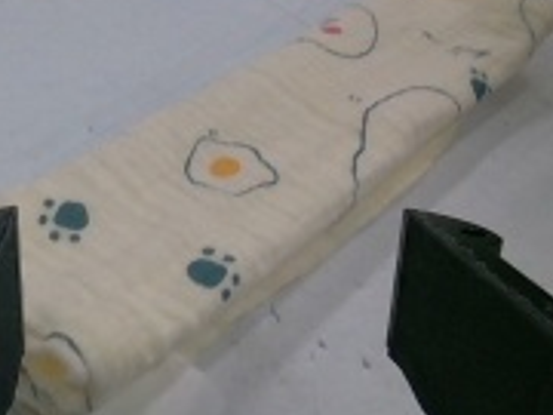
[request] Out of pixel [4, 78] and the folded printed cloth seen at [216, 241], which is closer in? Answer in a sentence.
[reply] Comparing how far pixel [4, 78] and the folded printed cloth seen at [216, 241] are from the camera, the nearer is the folded printed cloth seen at [216, 241].
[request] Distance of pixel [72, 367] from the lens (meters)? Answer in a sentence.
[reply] The estimated depth of pixel [72, 367] from the camera is 0.140 m.
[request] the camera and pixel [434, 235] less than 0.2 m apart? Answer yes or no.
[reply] Yes
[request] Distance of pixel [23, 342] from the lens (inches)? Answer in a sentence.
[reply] The depth of pixel [23, 342] is 3.9 in.
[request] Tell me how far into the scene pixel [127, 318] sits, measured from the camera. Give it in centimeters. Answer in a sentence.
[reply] The range from the camera to pixel [127, 318] is 15.5 cm.
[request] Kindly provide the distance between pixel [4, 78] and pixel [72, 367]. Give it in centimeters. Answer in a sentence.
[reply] As the crow flies, pixel [4, 78] to pixel [72, 367] is 14.6 cm.
